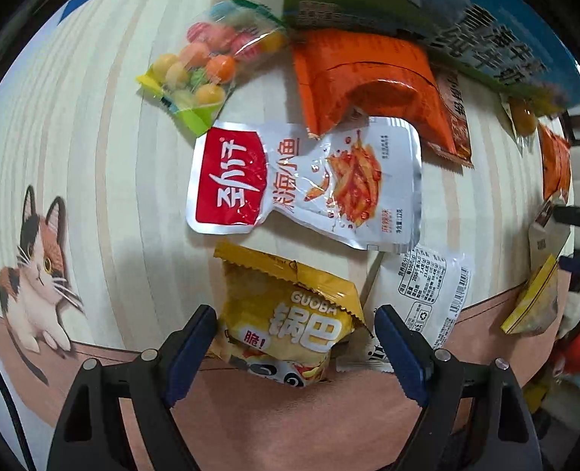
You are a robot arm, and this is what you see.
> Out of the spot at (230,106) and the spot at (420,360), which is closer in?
spot at (420,360)
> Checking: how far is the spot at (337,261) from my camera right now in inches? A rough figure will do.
6
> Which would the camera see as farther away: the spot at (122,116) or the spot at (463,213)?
spot at (463,213)
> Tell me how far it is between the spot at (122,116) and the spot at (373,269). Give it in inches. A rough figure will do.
9
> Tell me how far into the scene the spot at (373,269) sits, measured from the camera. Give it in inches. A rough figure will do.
6
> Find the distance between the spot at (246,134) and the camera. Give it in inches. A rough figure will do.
5
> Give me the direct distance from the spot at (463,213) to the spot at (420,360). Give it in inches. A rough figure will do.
6
